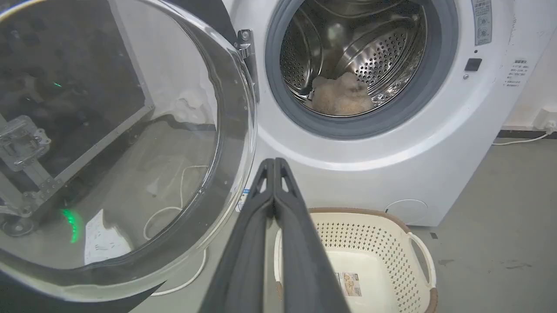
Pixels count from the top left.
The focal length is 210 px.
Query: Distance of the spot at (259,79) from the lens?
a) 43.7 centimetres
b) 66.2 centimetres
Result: a)
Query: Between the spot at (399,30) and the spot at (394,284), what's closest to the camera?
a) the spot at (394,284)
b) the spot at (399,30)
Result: a)
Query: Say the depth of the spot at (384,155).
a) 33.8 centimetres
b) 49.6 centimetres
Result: b)
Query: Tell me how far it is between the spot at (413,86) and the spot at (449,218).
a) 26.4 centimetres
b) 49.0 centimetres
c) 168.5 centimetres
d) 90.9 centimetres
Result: b)
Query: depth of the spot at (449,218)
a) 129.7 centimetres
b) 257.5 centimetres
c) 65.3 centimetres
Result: c)
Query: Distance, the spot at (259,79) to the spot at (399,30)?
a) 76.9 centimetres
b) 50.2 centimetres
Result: b)
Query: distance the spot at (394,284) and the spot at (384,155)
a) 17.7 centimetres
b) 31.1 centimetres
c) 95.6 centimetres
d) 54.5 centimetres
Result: b)
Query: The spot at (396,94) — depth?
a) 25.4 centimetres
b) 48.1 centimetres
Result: b)
